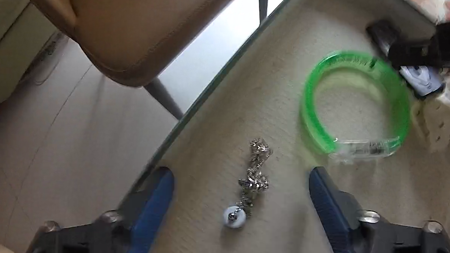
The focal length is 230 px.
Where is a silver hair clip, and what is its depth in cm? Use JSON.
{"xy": [256, 182], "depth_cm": 13.1}
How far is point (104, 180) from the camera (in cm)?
69.9
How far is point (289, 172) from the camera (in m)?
0.136
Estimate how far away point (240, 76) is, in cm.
14.1
